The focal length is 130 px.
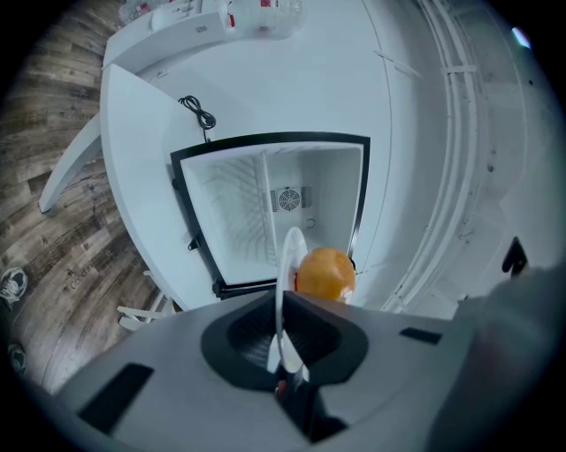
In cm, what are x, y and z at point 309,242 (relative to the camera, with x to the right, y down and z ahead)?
(11.1, 6.7, 55.2)

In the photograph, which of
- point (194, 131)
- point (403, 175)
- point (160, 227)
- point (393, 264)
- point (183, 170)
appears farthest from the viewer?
point (393, 264)

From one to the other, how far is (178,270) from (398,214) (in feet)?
5.957

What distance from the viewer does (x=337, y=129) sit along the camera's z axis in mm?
544

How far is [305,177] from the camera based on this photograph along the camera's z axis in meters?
0.491

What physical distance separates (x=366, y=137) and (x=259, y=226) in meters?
0.475

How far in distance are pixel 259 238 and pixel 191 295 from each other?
1.170ft

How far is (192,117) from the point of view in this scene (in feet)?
1.072

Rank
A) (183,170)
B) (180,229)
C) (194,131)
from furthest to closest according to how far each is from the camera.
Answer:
1. (194,131)
2. (180,229)
3. (183,170)

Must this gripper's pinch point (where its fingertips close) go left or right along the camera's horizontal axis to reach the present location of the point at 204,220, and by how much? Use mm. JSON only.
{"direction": "left", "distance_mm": 201}

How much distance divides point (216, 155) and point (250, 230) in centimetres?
35.7

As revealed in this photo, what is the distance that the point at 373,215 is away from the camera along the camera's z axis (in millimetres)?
1147

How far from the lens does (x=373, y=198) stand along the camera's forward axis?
1.044 meters

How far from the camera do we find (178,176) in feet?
0.766

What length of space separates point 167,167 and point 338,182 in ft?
1.532

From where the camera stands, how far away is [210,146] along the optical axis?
224 millimetres

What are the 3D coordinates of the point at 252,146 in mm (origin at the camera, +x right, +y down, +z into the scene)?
(-60, -161, 239)

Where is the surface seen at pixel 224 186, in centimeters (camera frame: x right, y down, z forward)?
(-21.1, -14.4, 44.9)

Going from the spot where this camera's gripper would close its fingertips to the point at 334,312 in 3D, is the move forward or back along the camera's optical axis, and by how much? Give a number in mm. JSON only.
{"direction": "back", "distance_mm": 42}

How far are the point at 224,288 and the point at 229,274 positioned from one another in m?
0.049

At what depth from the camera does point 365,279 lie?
1765 mm

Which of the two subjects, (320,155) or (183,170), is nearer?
(183,170)

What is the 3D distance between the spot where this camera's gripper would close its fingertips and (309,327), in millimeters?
38

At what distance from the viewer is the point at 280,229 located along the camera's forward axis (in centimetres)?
58.0

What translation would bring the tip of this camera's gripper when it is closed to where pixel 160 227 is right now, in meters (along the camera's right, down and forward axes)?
(-0.244, -0.052, 0.096)

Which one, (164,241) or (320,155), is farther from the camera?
(320,155)
